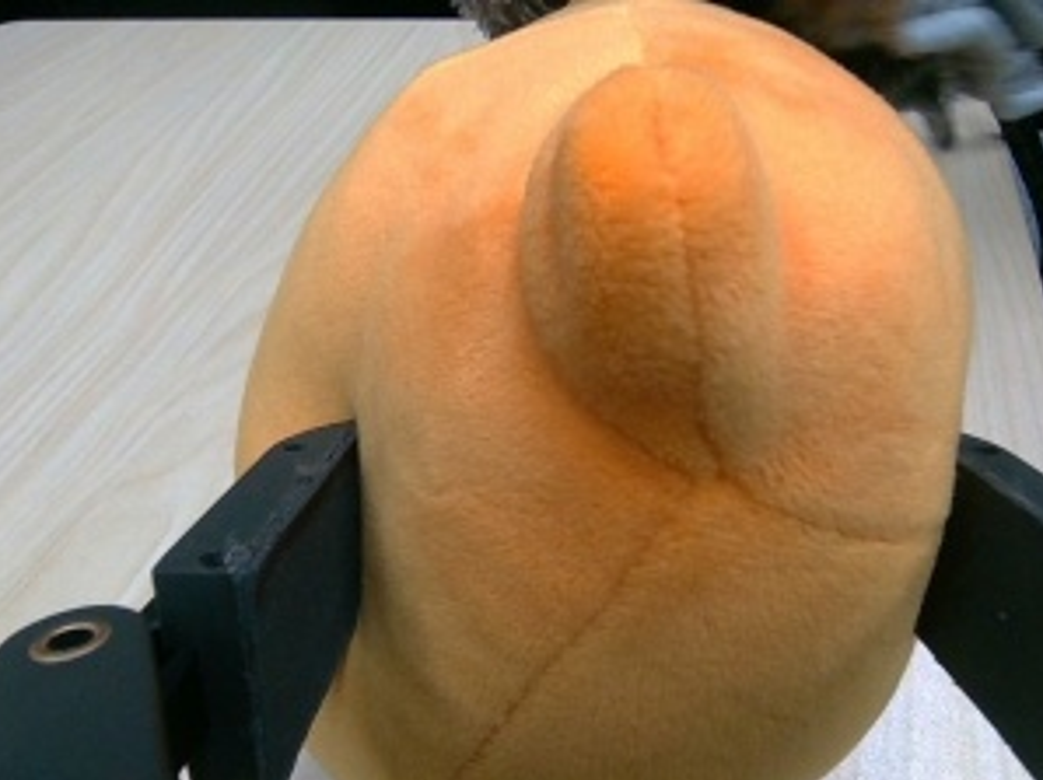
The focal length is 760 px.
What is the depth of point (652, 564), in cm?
6.9
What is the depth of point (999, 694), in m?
0.077
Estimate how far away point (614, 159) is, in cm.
6.2
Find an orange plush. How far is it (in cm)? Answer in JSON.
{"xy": [617, 306], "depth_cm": 6.4}
